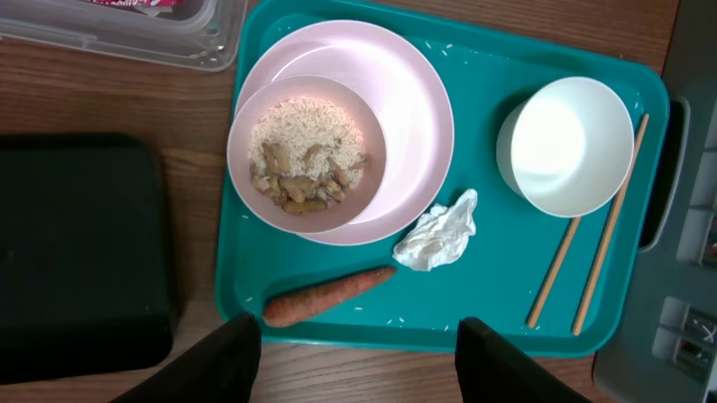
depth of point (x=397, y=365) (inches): 14.5
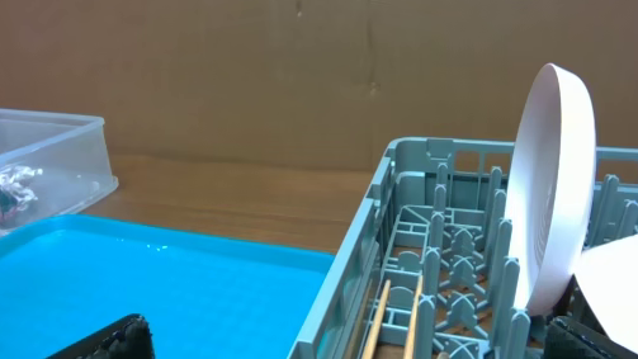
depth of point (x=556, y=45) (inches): 19.4
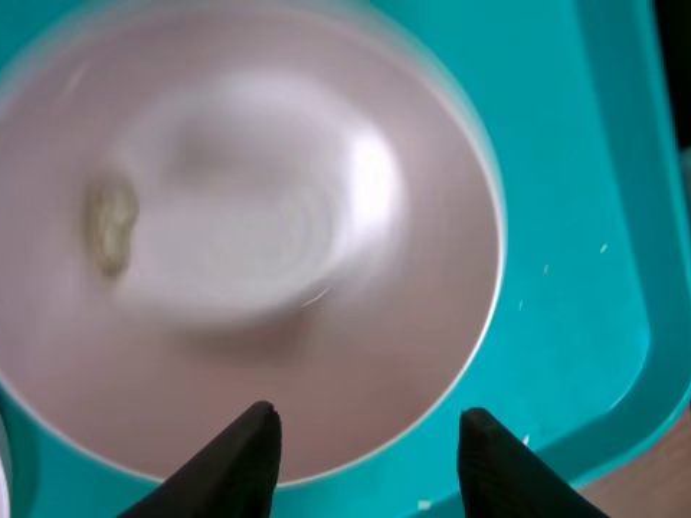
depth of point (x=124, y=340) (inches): 6.0
